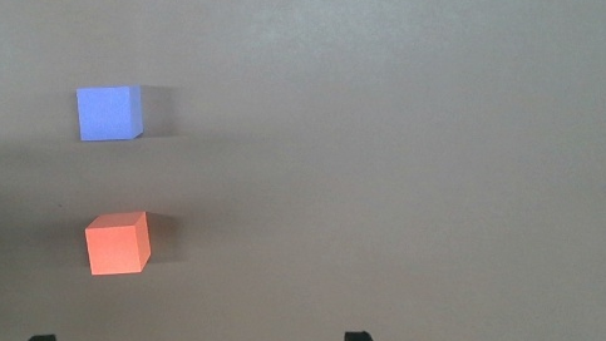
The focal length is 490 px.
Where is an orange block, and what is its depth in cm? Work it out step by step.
Location: (118, 237)
Edges: (86, 246), (149, 241)
Size in pixels = √((149 - 86)² + (246 - 241)²) = 63 px
Real size ≈ 7.7 cm
Distance = focal length · real size / size in pixels = 490 · 7.7 / 63 = 59.9 cm
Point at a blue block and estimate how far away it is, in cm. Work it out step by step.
Location: (109, 109)
Edges: (108, 86), (111, 140)
Size in pixels = √((111 - 108)² + (140 - 86)²) = 54 px
Real size ≈ 6.2 cm
Distance = focal length · real size / size in pixels = 490 · 6.2 / 54 = 56.3 cm
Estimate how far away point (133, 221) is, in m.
0.606
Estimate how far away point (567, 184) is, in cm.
61.2
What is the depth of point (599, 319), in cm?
64.8
